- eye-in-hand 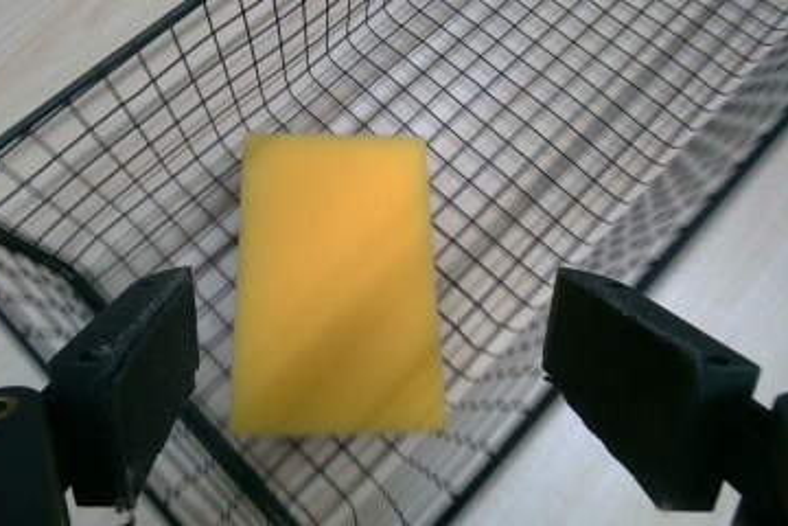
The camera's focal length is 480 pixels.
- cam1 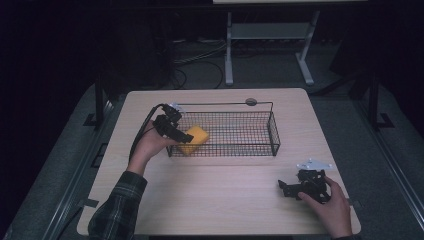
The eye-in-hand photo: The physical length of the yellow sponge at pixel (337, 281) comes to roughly 9.9 cm.
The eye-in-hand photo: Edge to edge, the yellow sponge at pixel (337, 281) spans 6.5 cm.
